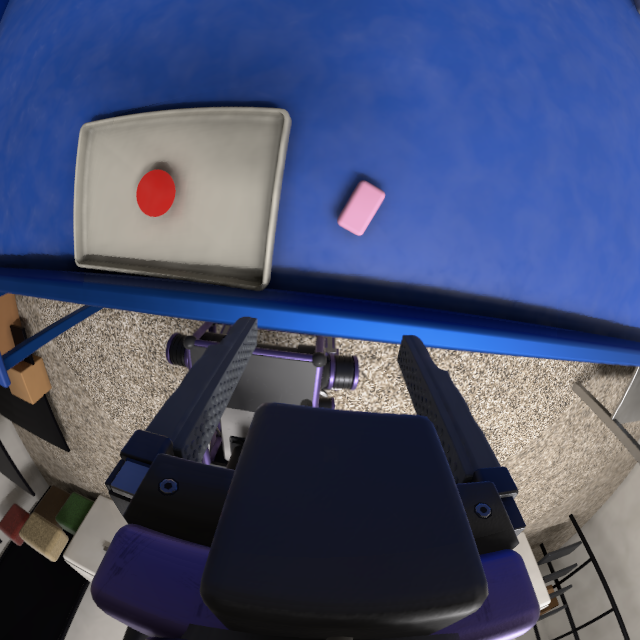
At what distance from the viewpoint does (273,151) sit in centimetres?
25.8

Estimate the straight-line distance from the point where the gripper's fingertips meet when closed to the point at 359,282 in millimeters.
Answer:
154

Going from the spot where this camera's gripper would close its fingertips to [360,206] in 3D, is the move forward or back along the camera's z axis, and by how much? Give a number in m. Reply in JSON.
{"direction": "forward", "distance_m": 0.095}

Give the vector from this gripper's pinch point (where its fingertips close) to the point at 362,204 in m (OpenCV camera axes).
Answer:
(0.034, -0.117, 0.094)

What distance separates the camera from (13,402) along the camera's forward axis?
148.0cm

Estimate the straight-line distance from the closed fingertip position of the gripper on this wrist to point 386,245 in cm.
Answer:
16.4

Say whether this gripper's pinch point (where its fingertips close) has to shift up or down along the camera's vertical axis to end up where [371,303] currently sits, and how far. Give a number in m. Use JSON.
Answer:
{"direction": "up", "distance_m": 0.028}

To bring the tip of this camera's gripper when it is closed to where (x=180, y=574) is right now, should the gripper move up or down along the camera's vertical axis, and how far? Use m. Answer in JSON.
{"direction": "down", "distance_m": 0.030}

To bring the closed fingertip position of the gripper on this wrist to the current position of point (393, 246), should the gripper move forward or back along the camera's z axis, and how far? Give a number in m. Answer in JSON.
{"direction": "forward", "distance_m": 0.125}

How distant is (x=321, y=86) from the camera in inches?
9.23

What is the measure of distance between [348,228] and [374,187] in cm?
4.6

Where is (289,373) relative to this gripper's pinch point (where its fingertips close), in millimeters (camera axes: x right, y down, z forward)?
(-73, 108, 498)

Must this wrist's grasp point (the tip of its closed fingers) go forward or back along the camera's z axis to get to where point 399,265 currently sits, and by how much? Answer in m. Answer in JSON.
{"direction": "forward", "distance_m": 0.132}

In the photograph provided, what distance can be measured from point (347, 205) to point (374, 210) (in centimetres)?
2.5

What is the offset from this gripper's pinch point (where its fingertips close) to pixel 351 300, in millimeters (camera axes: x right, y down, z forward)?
(27, -31, 138)

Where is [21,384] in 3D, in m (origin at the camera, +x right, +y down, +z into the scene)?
(-1.910, 0.413, 1.229)

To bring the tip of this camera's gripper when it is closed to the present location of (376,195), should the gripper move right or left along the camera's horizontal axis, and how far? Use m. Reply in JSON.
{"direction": "right", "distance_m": 0.047}

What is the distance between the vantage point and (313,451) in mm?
40

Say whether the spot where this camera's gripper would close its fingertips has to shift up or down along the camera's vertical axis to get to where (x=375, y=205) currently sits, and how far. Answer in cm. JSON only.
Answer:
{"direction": "up", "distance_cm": 11.7}

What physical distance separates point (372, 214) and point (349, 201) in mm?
24
